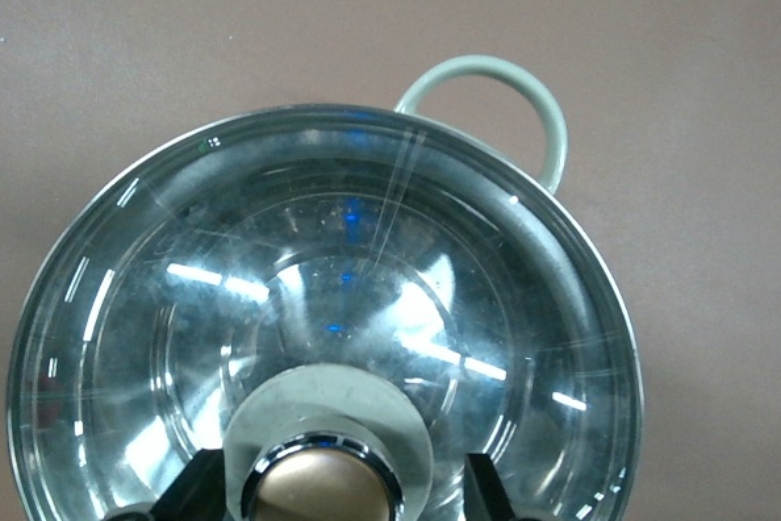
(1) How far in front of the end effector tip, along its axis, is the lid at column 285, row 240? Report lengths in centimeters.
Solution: 7.8 centimeters
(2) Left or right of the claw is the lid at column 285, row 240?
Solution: Left
